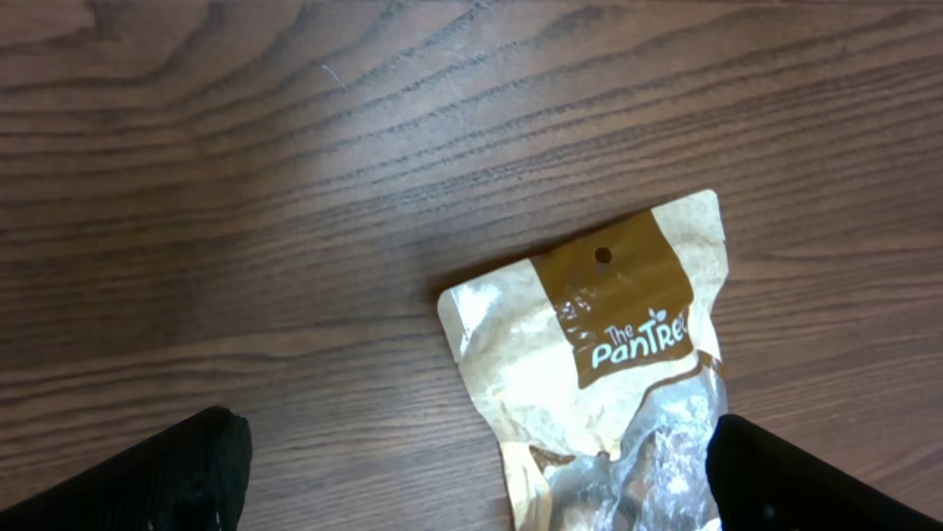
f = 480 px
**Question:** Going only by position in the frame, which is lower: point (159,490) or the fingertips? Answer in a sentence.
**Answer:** Point (159,490) is lower in the frame.

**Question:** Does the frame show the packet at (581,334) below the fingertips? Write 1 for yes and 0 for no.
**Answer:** 0.

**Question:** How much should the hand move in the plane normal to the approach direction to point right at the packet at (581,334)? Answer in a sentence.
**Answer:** It's 4.4cm to the right and 3.7cm down in the gripper's frame.

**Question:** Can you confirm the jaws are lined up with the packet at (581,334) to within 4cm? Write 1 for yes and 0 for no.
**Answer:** 0

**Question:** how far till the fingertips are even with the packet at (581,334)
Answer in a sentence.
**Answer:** The approach depth from the fingertips to the packet at (581,334) is about 9.0cm.

